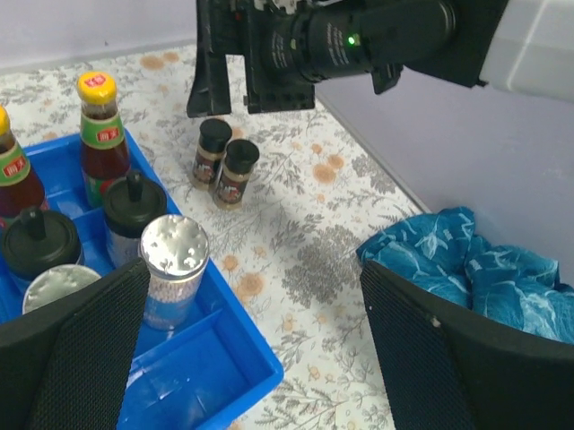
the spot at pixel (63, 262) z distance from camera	318 millimetres
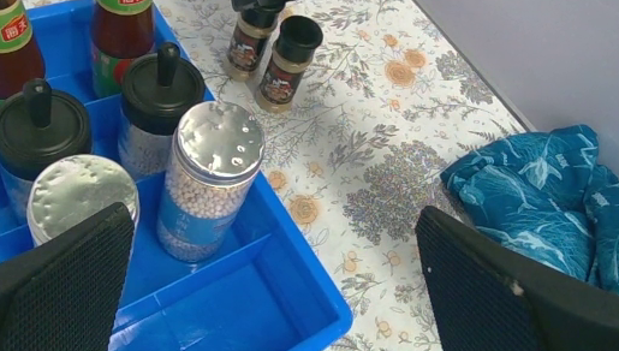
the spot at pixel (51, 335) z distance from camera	96 millimetres
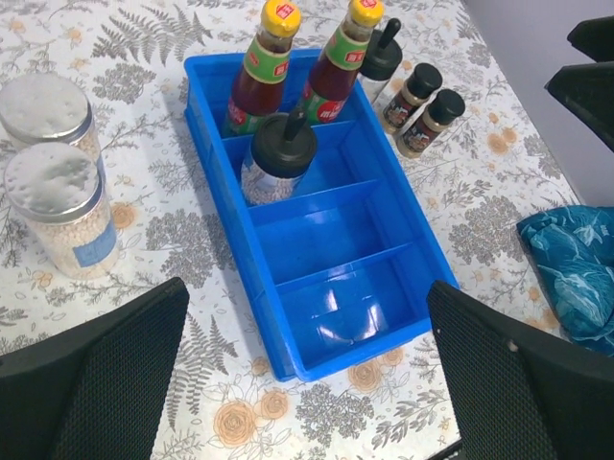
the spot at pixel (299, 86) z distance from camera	533 millimetres
